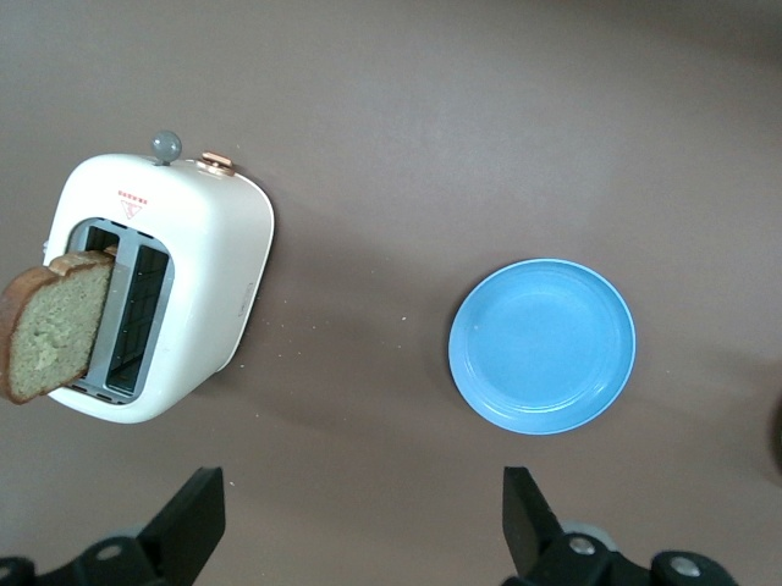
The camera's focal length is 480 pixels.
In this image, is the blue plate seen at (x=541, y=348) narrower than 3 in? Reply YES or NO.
NO.
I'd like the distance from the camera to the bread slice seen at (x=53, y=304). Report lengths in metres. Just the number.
0.332
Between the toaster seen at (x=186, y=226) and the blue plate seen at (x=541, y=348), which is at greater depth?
blue plate
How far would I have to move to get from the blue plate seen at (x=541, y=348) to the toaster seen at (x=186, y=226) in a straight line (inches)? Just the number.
15.1
